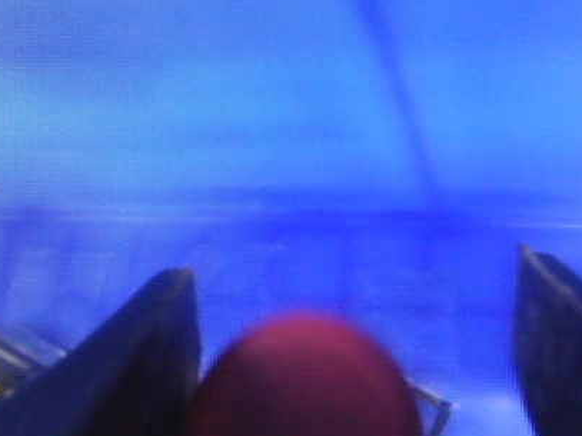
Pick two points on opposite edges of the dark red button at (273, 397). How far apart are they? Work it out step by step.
Real span ≈ 3.2 cm
Endpoints: (193, 397), (416, 397)
Span in pixels = 416 − 193 = 223 px
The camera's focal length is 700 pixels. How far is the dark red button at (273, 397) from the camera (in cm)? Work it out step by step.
Depth = focal length × real span ÷ span in pixels = 700 × 3.2 ÷ 223 = 10.0 cm
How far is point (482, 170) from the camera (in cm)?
16.6
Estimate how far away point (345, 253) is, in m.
0.196
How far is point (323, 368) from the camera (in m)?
0.102
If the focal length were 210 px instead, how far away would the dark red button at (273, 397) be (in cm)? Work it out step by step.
Depth = focal length × real span ÷ span in pixels = 210 × 3.2 ÷ 223 = 3.0 cm
